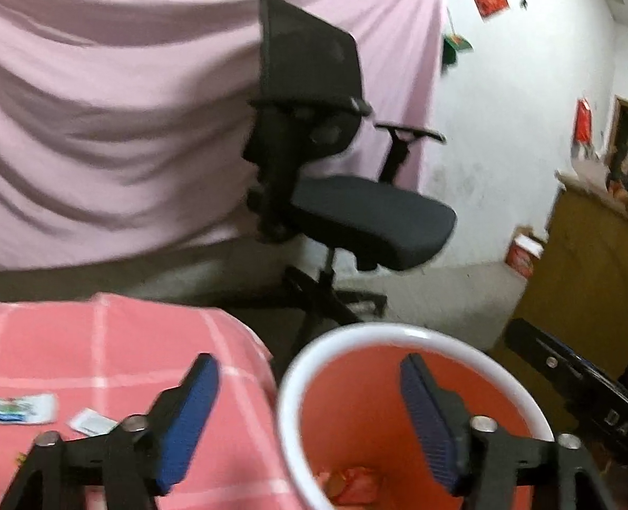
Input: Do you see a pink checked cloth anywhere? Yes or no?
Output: Yes
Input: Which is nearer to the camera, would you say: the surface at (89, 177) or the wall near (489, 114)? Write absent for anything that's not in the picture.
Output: surface at (89, 177)
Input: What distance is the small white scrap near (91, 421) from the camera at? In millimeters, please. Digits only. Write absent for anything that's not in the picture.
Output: 152
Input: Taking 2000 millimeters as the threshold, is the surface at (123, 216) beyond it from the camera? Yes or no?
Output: No
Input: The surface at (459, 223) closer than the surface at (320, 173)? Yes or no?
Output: No
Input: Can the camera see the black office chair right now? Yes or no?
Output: Yes
